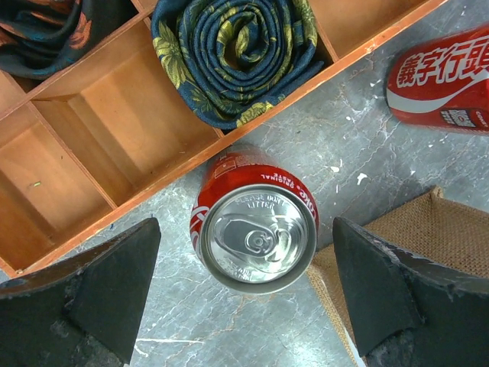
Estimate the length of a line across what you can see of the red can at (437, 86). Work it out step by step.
True span ~ 5.5 cm
Opposite edges: (437, 40), (437, 127)
Span in the image = 127 - 40 = 87 px
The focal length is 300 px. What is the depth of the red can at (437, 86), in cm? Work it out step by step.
Depth = focal length * true span / span in the image = 300 * 5.5 / 87 = 19.0 cm
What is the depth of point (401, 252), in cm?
9.6
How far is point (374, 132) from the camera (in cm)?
24.5
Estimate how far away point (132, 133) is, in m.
0.23
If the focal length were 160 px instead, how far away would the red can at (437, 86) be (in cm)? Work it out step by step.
Depth = focal length * true span / span in the image = 160 * 5.5 / 87 = 10.1 cm
